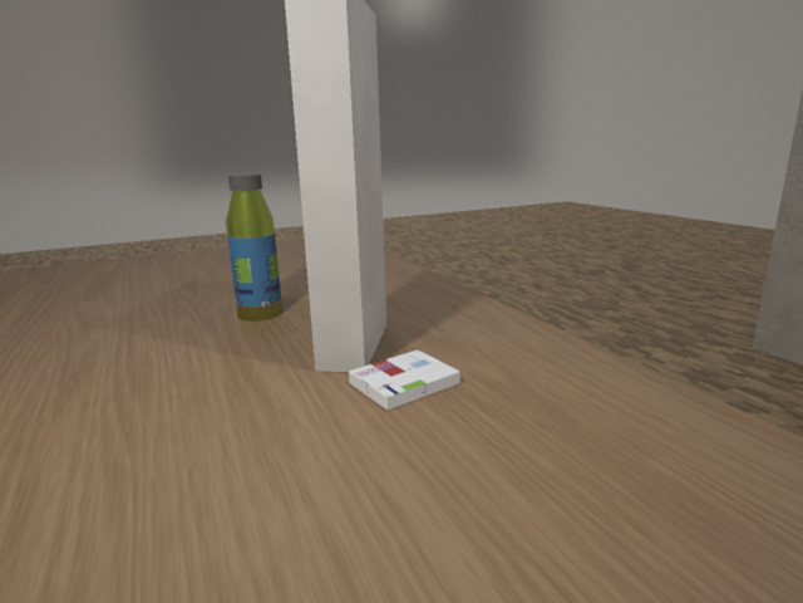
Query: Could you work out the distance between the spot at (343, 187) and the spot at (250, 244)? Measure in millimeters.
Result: 171
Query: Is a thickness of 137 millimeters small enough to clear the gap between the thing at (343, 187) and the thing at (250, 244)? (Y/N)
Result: N
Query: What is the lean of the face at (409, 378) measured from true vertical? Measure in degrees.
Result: 90
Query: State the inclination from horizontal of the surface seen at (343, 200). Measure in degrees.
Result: 90
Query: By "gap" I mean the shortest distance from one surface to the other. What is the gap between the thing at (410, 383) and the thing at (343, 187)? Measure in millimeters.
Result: 8
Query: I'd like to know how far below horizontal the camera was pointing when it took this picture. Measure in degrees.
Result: 18
